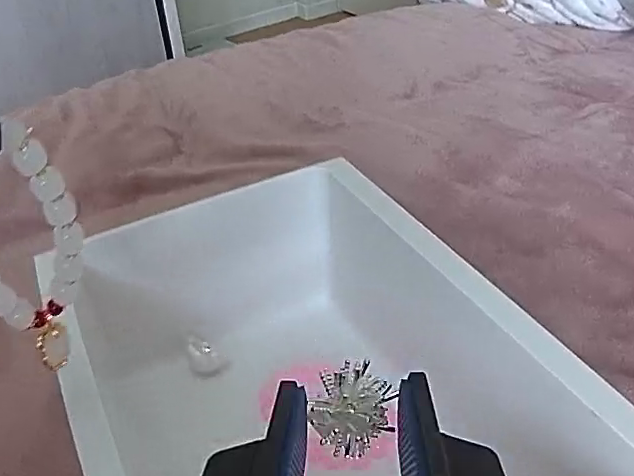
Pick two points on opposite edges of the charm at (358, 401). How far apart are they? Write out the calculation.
Actual size: about 1.7 cm
Opposite edges: (320, 438), (381, 379)
Size in the image = sqrt((381 - 320)^2 + (438 - 379)^2) = 85 px
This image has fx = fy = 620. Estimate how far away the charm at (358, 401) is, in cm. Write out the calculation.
Depth = focal length * actual size / size in the image = 620 * 1.7 / 85 = 12.4 cm
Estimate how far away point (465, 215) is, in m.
0.46
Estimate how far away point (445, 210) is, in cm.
46.1
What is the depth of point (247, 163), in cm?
50.8
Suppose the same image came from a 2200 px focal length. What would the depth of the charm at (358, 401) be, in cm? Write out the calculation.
Depth = focal length * actual size / size in the image = 2200 * 1.7 / 85 = 44.0 cm
